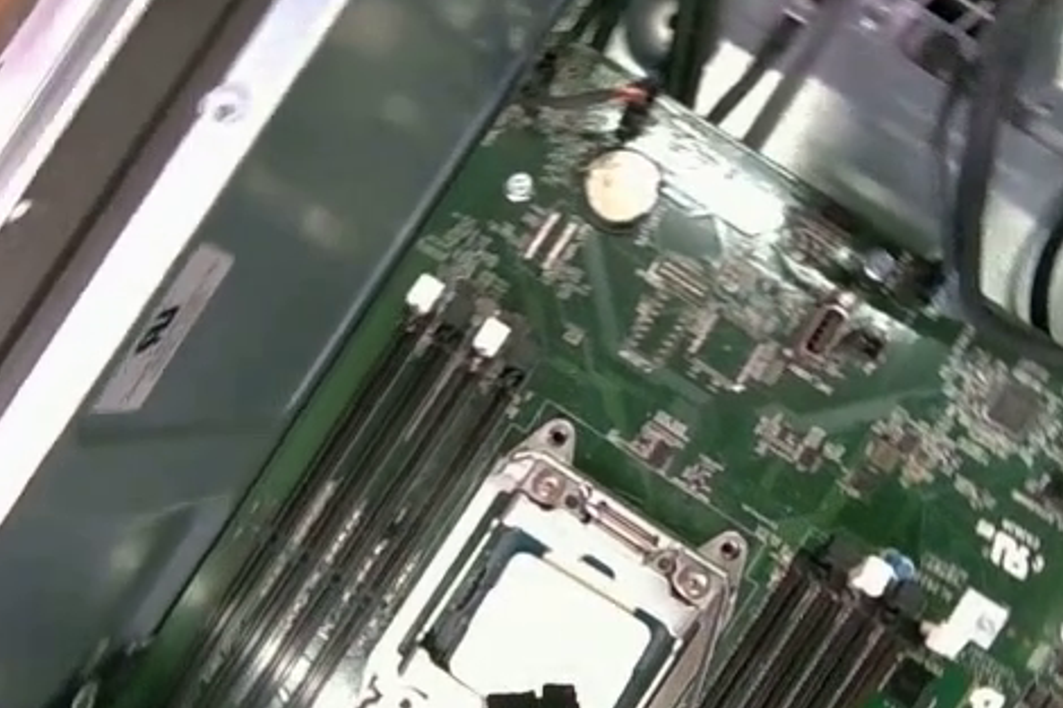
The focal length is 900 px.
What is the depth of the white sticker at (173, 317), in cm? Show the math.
True span ≈ 3.0 cm
Opposite edges: (112, 412), (218, 249)
Span in pixels = √((218 - 112)² + (412 - 249)²) = 194 px
Depth = focal length · true span / span in pixels = 900 · 3.0 / 194 = 13.9 cm
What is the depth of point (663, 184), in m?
0.247
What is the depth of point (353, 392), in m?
0.246
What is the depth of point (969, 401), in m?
0.243
